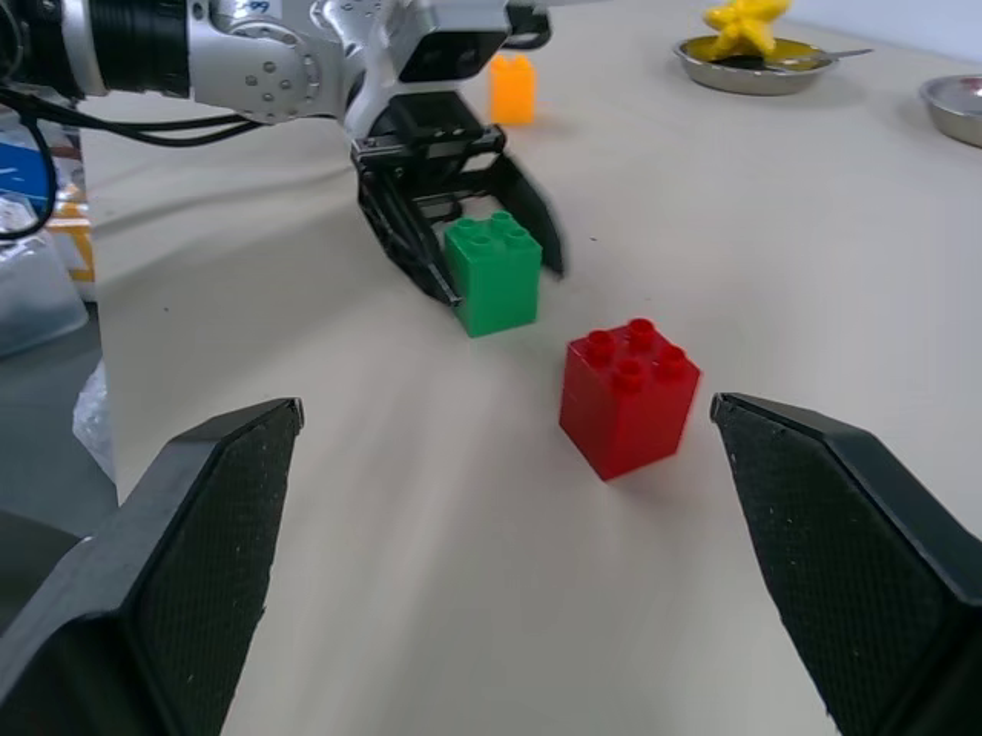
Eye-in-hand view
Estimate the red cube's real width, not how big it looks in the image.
About 5.3 cm.
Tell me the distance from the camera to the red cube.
About 18.4 cm.
